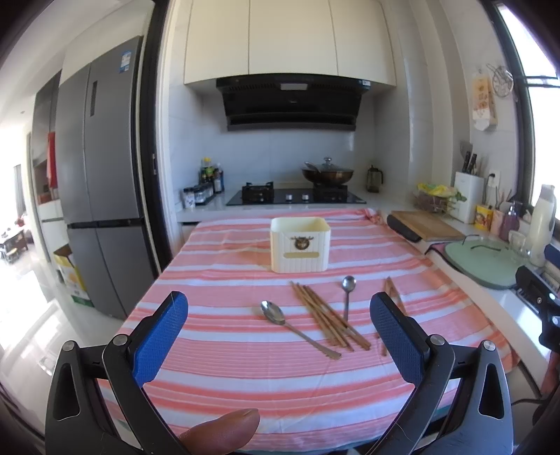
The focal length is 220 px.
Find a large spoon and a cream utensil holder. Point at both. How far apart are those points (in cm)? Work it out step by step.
Large spoon: at (271, 310), depth ≈ 42.5 cm
Cream utensil holder: at (300, 240), depth ≈ 55.3 cm
Gap across the image ≈ 15.5 cm
Depth gap = 55.3 - 42.5 = 12.8 cm
Straight-line distance = √(gap across the image² + depth gap²) = √(15.5² + 12.8²) = 20.1 cm
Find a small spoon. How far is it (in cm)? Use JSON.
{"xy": [349, 283], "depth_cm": 50.7}
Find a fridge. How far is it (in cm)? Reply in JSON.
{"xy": [98, 176], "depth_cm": 86.0}
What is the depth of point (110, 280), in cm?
109.5
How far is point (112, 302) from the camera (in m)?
1.17
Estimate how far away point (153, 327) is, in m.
0.07
